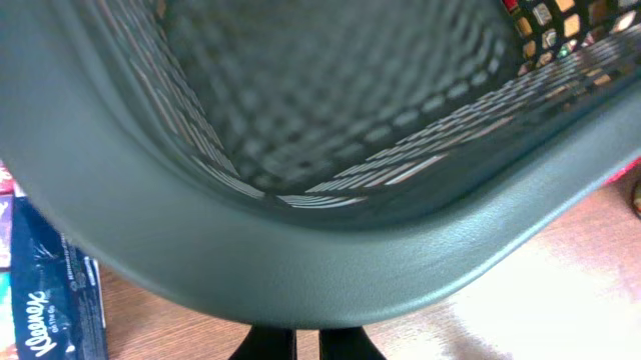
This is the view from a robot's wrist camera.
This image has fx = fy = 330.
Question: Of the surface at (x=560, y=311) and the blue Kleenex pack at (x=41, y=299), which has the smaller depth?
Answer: It looks like the blue Kleenex pack at (x=41, y=299) is nearer.

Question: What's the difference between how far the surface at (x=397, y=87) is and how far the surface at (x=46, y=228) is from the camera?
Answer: Something like 10.4cm.

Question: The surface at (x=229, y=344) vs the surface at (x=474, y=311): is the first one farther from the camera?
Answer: No

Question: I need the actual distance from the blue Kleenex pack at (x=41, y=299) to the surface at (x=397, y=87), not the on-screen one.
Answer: About 36.5cm, straight-line.

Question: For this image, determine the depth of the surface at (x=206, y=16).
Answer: 32.4cm or so.

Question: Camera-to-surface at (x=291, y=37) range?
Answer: It's 34.0cm away.

